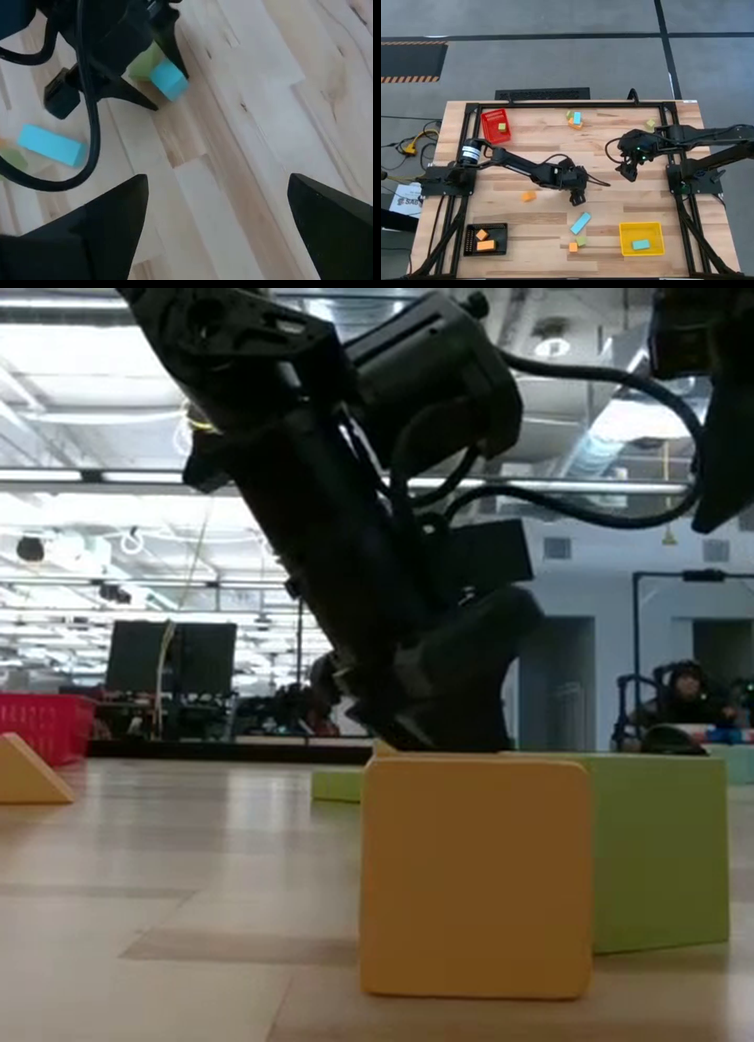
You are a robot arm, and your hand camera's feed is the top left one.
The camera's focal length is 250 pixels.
What's the z-distance of the cyan cube at column 169, row 79 from the camera? In millimetres, please. Number only. 277
What's the depth of the spot at column 225, row 175 in this frame? In millimetres, please. Number only. 275
Is the spot at column 125, row 264 further away from the camera than the spot at column 212, row 110? True or false? False.
what is distance of the spot at column 259, row 173 to the camera
In millimetres, please. Number only. 267
What's the camera's distance to the spot at column 365, row 166? In millimetres, please. Number only. 244
The cyan cube at column 169, row 79 and the spot at column 225, row 175: distance? In millimetres, please. Number only. 120
how far away is the spot at column 211, row 227 from the camera in this shot
In millimetres, please. Number only. 270
